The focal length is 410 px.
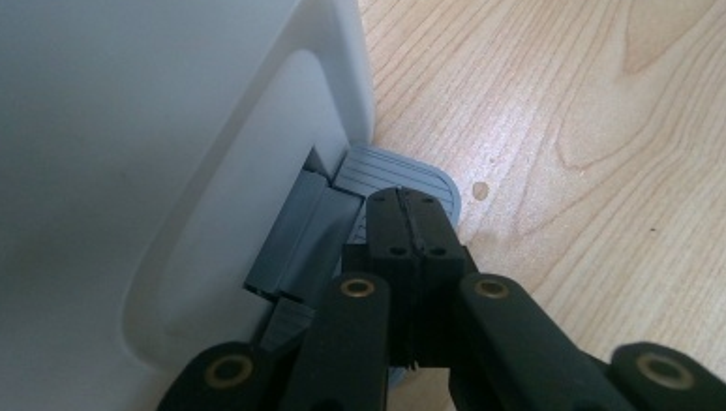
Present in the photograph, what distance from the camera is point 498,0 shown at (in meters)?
0.155

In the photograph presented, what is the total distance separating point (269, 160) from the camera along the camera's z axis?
83 mm

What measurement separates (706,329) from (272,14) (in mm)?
123

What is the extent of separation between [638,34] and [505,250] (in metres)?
0.093

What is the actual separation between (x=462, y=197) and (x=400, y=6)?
0.284ft

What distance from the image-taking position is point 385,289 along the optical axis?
2.68 inches

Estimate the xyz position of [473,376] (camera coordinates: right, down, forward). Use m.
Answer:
(0.018, 0.027, 0.065)

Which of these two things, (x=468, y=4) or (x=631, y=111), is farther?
(x=468, y=4)

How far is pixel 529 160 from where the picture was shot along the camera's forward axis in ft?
0.416

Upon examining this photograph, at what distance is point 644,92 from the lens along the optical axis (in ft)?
0.428

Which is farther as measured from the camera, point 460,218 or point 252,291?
point 460,218

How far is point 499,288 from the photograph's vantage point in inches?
2.81

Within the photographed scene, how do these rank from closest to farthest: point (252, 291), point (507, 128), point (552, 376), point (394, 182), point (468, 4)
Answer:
point (552, 376) < point (252, 291) < point (394, 182) < point (507, 128) < point (468, 4)

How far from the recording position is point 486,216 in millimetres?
122

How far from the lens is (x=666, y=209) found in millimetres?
115

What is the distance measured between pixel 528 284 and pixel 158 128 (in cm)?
10.0

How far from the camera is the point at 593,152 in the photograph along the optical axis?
0.125 meters

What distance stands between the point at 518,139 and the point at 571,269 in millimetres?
43

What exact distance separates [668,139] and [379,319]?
11.5 cm

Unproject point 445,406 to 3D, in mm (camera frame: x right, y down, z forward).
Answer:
(21, 52, 105)

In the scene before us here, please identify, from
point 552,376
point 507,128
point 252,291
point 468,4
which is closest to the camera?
point 552,376

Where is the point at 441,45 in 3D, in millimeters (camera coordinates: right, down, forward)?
(29, -59, 150)

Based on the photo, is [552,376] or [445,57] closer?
[552,376]
